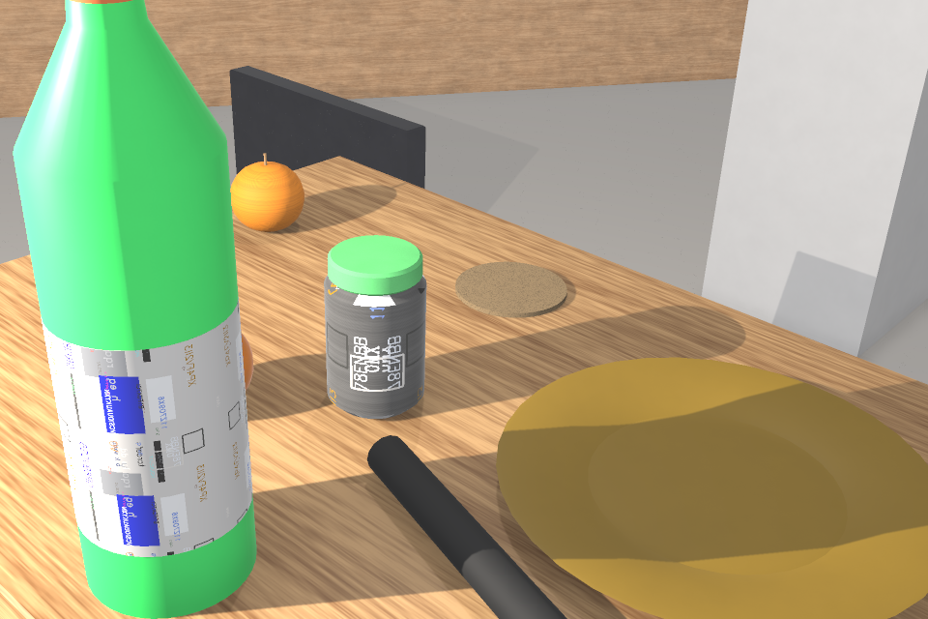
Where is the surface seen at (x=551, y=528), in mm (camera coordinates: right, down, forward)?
(48, 119, 586)

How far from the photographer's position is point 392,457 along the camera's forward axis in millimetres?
618

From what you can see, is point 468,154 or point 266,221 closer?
point 266,221

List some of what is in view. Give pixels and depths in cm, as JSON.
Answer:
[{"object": "coaster", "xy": [510, 289], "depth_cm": 85.2}]

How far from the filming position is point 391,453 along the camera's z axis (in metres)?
0.621

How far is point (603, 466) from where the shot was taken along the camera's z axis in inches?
25.67

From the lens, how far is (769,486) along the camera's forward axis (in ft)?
2.103

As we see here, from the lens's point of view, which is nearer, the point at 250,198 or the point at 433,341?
the point at 433,341

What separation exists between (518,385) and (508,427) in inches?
2.88

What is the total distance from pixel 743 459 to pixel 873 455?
0.258 feet

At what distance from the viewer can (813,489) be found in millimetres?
639

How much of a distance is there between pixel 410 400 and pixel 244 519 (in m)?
0.173

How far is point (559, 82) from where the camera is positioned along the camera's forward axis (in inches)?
159.63

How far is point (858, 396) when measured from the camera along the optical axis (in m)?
0.740

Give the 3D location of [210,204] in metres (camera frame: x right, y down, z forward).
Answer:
(-0.108, -0.045, 0.456)

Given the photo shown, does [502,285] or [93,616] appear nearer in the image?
[93,616]

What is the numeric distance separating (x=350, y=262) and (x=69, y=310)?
0.224 metres

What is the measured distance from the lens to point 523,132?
11.810ft
